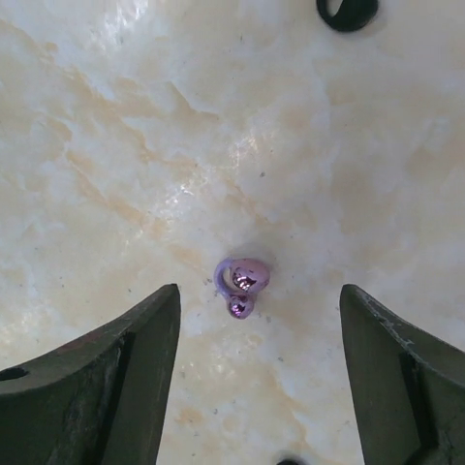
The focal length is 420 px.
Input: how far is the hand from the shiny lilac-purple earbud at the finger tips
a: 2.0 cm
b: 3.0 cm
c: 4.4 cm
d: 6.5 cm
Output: c
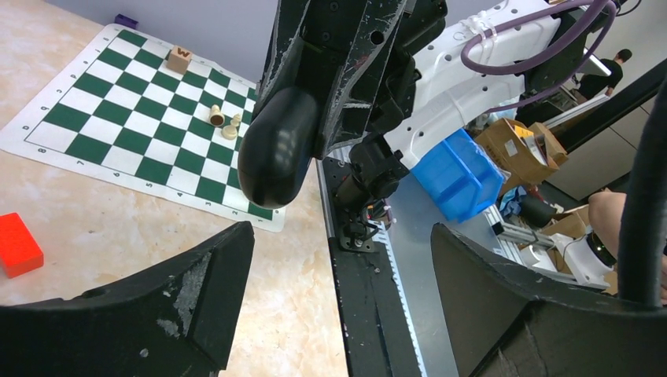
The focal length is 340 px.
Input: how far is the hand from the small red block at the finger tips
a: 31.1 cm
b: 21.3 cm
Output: a
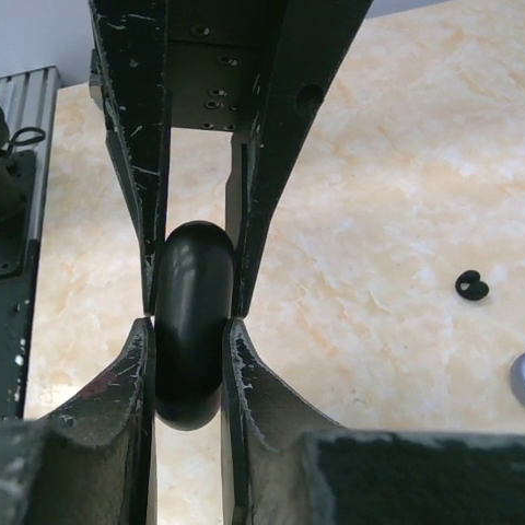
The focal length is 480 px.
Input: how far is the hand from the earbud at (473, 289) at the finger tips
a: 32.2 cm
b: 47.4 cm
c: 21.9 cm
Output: a
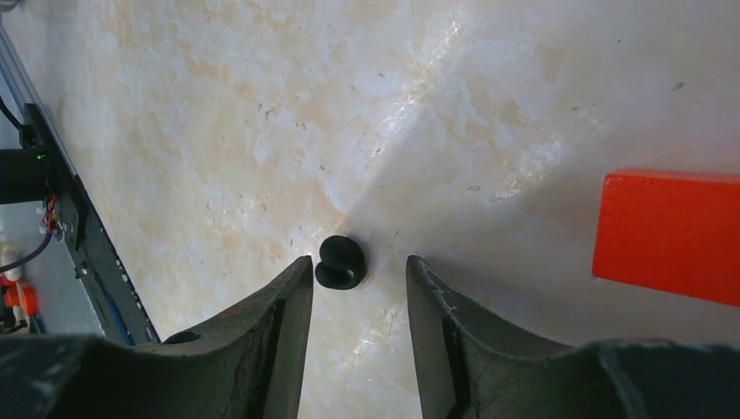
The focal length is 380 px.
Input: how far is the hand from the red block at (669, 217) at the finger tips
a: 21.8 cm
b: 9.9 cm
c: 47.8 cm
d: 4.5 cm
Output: b
